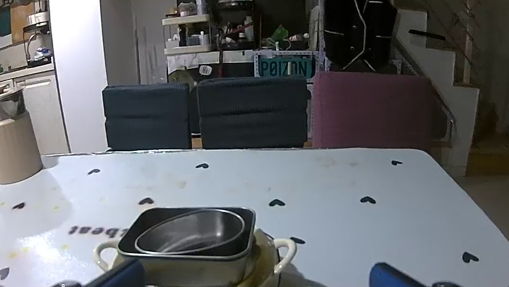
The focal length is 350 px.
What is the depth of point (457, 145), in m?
2.19
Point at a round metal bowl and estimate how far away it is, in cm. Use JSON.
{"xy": [212, 232], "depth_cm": 36.6}
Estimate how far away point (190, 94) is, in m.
1.13
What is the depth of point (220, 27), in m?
2.10
